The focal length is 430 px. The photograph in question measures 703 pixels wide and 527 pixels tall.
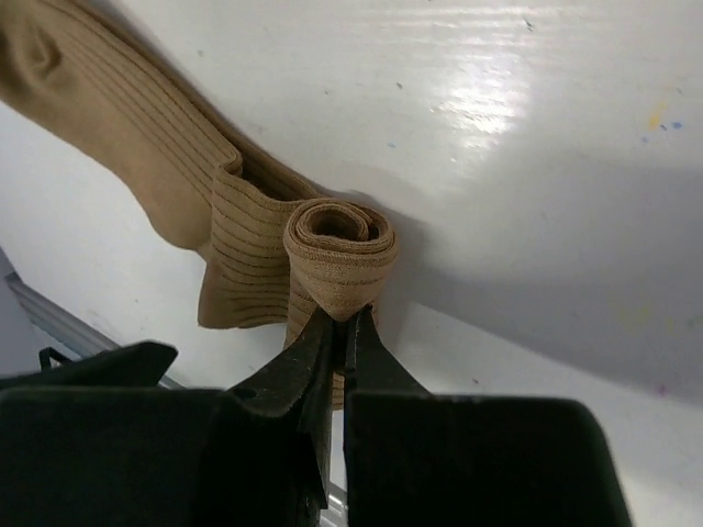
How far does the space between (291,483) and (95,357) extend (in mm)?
133

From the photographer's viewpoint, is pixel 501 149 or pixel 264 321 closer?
pixel 501 149

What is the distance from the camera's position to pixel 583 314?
0.122m

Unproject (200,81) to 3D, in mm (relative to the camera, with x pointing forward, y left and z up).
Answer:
(157, 59, 66)

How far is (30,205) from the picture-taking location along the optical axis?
337 millimetres

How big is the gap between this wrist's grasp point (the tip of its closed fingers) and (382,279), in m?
0.024

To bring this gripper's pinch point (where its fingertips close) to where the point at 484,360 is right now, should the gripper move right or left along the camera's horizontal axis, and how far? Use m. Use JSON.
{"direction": "right", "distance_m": 0.049}

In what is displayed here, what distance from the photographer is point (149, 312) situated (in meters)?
0.313

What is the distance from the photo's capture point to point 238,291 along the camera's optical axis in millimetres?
182

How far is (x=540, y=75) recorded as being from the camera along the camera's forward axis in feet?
0.316

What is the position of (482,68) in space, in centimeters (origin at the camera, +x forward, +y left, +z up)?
(10.2, -2.9, 4.6)

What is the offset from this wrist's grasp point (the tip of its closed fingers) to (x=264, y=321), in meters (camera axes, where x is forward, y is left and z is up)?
(0.045, 0.038, -0.008)

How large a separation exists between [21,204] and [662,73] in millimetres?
429

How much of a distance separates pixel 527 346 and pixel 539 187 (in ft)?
0.181

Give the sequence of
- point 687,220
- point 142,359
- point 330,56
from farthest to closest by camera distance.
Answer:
point 142,359 → point 330,56 → point 687,220

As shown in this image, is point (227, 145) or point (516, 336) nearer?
point (516, 336)

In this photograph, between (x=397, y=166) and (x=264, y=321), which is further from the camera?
(x=264, y=321)

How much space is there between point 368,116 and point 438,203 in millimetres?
33

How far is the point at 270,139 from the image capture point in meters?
0.153

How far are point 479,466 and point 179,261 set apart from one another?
241 mm

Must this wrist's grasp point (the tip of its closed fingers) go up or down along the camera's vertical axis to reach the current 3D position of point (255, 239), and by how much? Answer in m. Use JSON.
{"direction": "up", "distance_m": 0.026}

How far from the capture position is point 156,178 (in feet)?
0.627

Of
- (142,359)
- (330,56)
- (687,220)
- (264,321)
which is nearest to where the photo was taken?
(687,220)

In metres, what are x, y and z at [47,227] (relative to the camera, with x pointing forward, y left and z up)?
(0.343, 0.251, 0.027)

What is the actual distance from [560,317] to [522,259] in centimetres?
2.1

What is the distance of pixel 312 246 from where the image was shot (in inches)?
5.13

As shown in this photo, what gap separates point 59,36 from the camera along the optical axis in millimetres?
171
